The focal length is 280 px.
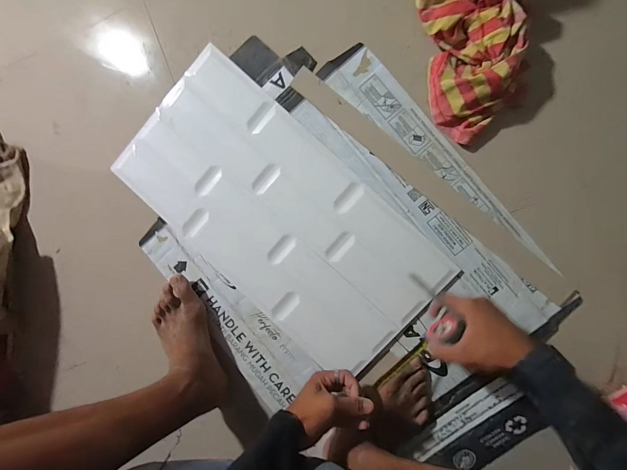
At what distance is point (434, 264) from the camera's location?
0.48 meters

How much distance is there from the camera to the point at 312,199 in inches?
19.70

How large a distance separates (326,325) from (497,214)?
360 millimetres

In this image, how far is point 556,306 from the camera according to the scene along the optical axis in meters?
0.48

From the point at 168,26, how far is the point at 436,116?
1.671 ft

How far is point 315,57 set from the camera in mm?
495

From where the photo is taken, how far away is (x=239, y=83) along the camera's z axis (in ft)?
1.63

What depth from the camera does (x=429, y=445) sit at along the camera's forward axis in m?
0.50

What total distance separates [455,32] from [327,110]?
0.23m

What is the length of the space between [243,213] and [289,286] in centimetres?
15.8

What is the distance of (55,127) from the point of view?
0.56 meters

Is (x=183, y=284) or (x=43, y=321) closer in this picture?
(x=183, y=284)

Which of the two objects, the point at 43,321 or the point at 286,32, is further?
the point at 43,321

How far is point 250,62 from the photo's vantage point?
0.50 m

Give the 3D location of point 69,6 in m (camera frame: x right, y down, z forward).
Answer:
(-0.853, -0.798, 0.977)

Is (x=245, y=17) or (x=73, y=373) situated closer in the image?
(x=245, y=17)

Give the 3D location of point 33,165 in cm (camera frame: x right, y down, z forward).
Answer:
(-55.7, -13.7, 55.5)

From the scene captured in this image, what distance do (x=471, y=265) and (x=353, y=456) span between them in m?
0.36

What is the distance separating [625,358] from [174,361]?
2.510 feet

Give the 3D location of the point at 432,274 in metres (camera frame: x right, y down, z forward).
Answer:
(0.206, 0.068, 0.483)

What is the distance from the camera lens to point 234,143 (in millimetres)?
501
